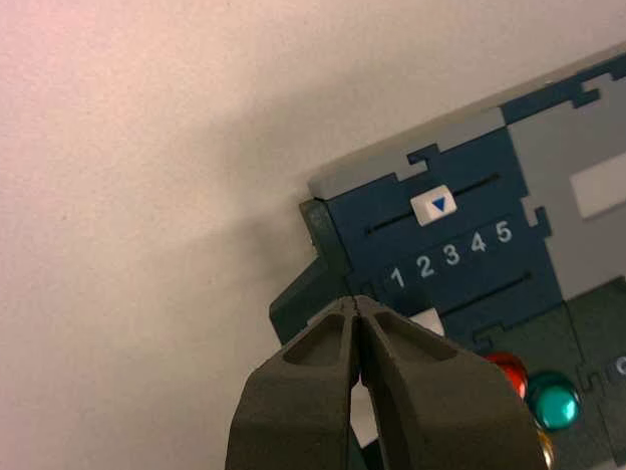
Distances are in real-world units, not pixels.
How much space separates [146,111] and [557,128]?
0.243m

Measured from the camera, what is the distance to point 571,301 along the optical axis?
0.227m

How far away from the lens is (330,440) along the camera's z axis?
6.8cm

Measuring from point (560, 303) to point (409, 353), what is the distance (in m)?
0.175

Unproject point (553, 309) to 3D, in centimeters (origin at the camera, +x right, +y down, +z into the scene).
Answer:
(12.8, 4.0, 22.6)

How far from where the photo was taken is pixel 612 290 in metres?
0.228

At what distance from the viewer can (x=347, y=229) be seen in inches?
8.36

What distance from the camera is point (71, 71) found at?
0.279m

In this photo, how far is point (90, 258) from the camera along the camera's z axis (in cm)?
29.0

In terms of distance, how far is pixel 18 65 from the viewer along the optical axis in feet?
0.908

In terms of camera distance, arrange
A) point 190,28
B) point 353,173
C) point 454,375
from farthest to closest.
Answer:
point 190,28
point 353,173
point 454,375

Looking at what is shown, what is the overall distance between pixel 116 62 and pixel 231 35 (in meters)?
0.075

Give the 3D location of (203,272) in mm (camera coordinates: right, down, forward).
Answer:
(-74, 25, 295)

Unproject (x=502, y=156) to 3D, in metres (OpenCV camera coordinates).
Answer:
(0.095, -0.040, 0.216)

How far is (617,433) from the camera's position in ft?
0.779

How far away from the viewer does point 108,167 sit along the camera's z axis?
286mm

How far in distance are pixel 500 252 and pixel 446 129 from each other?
69mm

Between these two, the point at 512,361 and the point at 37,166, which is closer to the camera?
the point at 512,361

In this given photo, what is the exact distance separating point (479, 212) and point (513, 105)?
56 mm

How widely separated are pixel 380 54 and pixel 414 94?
3.5cm

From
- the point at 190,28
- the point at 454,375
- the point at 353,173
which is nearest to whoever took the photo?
the point at 454,375

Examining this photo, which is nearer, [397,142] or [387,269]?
[387,269]

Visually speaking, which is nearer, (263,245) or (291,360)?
(291,360)
